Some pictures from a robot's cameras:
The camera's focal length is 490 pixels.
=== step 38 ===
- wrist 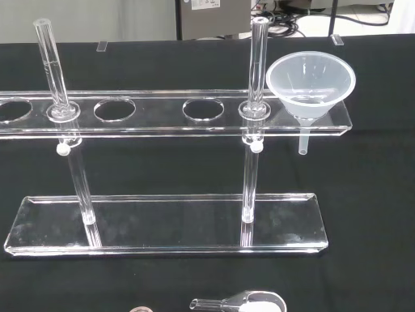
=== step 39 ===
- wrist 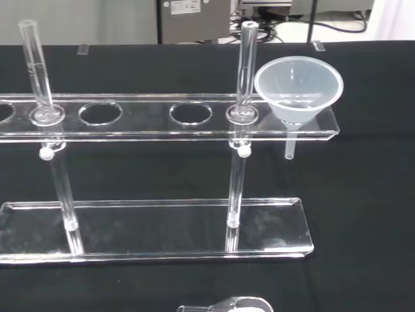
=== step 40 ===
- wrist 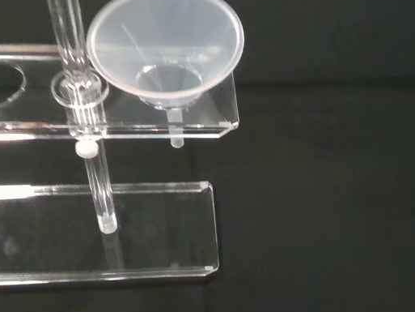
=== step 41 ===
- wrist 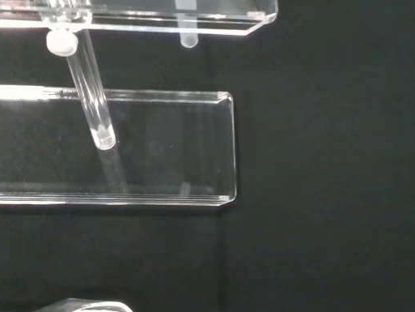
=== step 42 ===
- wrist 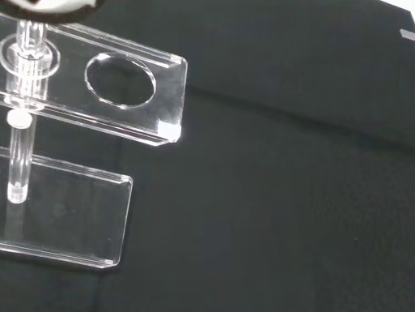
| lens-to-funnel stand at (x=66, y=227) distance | 17.6 inches. |
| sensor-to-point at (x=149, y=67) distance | 13.0 inches. |
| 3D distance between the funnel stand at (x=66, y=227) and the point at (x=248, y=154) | 9.1 inches. |
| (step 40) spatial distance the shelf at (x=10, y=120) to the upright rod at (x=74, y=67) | 1.9 inches. |
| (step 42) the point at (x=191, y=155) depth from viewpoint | 21.6 inches. |
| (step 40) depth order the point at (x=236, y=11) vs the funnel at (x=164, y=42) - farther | The point at (x=236, y=11). |
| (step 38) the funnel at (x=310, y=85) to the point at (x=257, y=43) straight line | 3.7 inches. |
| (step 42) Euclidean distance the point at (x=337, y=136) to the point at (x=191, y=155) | 8.7 inches. |
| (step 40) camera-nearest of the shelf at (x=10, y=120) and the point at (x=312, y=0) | The shelf at (x=10, y=120). |
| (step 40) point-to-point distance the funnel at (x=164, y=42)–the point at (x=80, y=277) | 8.8 inches. |
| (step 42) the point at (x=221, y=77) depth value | 25.2 inches. |
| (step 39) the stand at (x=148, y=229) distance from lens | 25.4 inches. |
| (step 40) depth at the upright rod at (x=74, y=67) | 11.9 inches. |
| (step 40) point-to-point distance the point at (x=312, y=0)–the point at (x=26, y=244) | 20.3 inches. |
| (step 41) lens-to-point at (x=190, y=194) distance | 14.5 inches. |
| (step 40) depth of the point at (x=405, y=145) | 21.8 inches. |
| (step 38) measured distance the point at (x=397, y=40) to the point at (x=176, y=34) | 38.0 inches. |
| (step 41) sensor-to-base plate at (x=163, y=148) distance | 15.1 inches. |
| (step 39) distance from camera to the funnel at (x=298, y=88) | 21.5 inches. |
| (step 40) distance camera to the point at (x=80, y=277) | 16.8 inches. |
